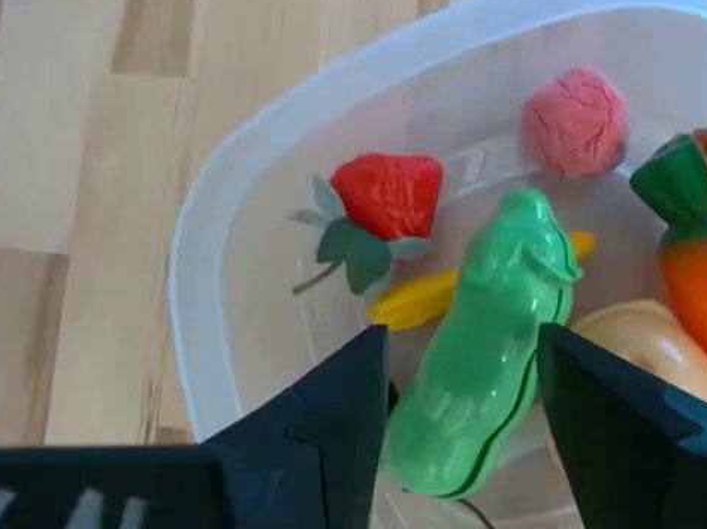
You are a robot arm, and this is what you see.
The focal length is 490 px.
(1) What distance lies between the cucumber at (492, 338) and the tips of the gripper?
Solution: 9 millimeters
